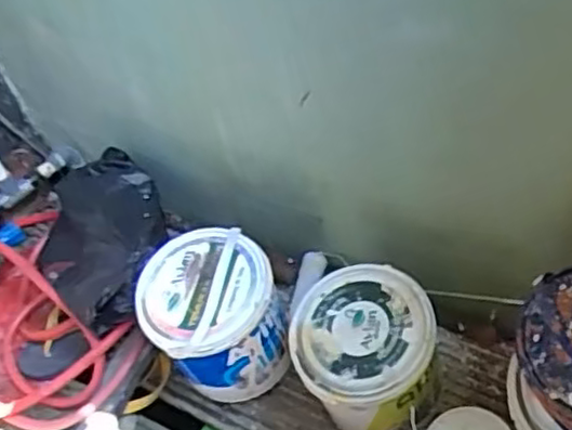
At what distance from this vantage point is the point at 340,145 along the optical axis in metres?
0.921

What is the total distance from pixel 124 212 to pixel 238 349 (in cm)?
27.8

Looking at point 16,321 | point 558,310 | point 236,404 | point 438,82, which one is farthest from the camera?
point 16,321

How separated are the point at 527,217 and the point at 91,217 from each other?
24.50 inches

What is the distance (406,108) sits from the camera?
2.626ft

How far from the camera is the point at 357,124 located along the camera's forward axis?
2.853 ft

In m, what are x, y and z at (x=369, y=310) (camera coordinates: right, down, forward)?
(0.104, 0.118, 0.884)

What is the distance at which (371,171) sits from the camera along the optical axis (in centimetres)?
93.0

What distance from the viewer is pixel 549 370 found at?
2.058 ft

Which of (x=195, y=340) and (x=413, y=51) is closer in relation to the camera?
(x=413, y=51)

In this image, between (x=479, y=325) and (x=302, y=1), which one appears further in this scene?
(x=479, y=325)

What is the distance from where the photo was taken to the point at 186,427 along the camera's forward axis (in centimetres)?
106.6

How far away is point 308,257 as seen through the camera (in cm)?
111.1

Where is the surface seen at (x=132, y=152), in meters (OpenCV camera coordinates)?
(-0.249, -0.104, 1.187)

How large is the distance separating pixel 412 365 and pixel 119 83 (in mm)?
600

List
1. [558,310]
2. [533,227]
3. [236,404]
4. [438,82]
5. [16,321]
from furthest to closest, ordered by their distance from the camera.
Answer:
[16,321]
[236,404]
[533,227]
[438,82]
[558,310]

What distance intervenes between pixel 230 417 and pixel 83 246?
32.8cm

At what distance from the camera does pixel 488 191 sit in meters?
0.831

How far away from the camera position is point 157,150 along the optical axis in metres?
1.149

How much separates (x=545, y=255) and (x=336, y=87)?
1.064 feet

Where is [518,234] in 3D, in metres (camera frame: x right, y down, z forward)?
(0.285, 0.024, 0.850)

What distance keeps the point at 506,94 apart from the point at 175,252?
50.0cm
